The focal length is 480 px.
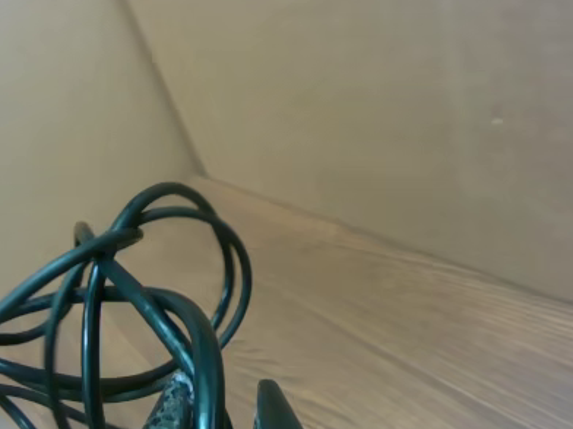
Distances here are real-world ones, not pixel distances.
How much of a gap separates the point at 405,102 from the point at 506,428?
1.157 ft

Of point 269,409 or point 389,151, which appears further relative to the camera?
point 389,151

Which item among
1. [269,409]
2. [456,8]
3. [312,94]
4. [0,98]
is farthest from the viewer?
[0,98]

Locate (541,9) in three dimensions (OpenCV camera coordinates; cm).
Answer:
(20.2, -16.4, 40.2)

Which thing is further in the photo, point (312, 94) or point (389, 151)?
point (312, 94)

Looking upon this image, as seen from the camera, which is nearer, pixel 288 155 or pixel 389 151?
pixel 389 151

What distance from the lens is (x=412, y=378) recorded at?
53.9cm

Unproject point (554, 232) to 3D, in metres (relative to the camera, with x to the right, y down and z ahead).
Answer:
(0.276, 0.019, 0.516)

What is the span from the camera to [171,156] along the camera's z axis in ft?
3.72

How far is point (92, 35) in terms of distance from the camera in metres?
0.94

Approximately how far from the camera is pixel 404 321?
606 millimetres

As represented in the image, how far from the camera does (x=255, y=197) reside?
0.98 meters

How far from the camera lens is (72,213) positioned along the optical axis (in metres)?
1.01

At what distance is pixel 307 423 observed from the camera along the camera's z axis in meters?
0.53

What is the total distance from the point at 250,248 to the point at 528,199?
45.6cm

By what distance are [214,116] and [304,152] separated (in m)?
0.25

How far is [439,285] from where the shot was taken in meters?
0.64

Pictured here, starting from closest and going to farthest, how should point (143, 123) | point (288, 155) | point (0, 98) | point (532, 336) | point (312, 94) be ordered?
point (532, 336)
point (312, 94)
point (288, 155)
point (0, 98)
point (143, 123)

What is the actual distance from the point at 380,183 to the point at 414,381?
268 millimetres

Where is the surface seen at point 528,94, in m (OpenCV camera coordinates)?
(0.217, -0.108, 0.451)

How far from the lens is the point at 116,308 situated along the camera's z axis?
827 millimetres

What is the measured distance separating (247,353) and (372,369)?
173mm

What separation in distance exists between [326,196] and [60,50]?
606 mm
